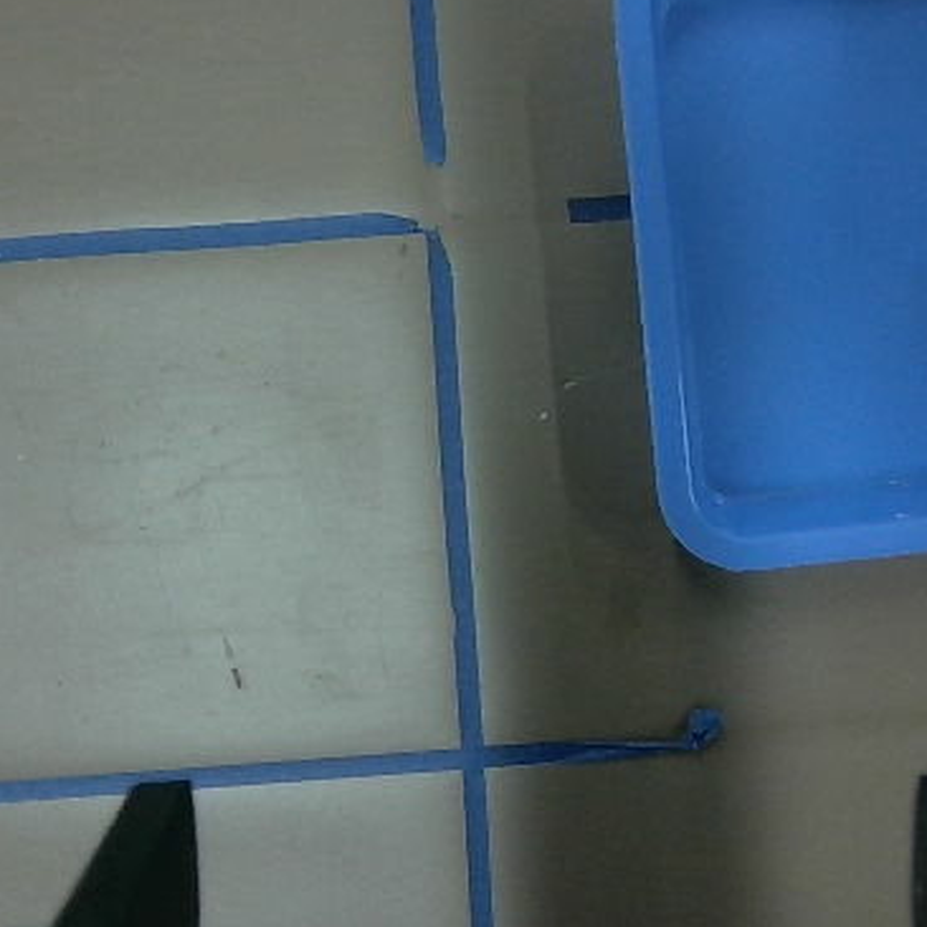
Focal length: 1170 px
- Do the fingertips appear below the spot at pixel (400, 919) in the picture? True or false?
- false
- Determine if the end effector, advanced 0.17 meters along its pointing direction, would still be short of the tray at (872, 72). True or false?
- true
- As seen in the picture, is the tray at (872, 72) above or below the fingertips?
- above
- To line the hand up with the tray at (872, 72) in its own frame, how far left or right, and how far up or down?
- right 15.7 centimeters, up 14.7 centimeters
